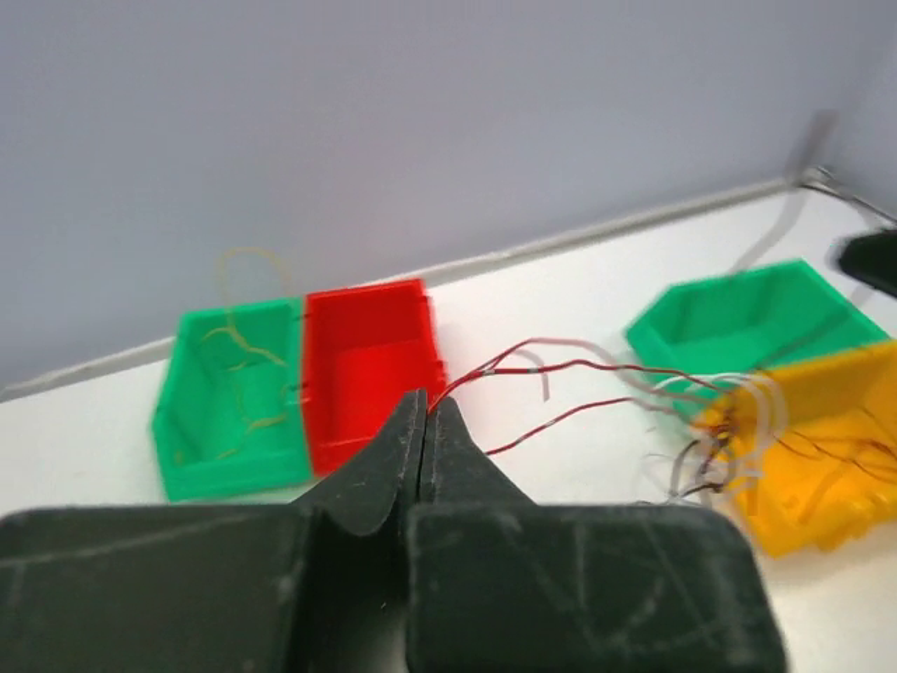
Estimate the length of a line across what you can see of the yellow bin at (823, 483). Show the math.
Physical span ≈ 13.5 cm
Edge pixels: (795, 365), (839, 544)
Span in pixels = √((839 - 795)² + (544 - 365)²) = 184 px
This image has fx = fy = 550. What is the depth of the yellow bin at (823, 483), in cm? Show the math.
Depth = focal length × physical span / span in pixels = 550 × 13.5 / 184 = 40.4 cm
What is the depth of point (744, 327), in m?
0.57
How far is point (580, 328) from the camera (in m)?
0.60
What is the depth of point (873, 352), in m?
0.44
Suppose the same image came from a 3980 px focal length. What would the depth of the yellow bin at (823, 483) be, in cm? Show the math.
Depth = focal length × physical span / span in pixels = 3980 × 13.5 / 184 = 292.0 cm
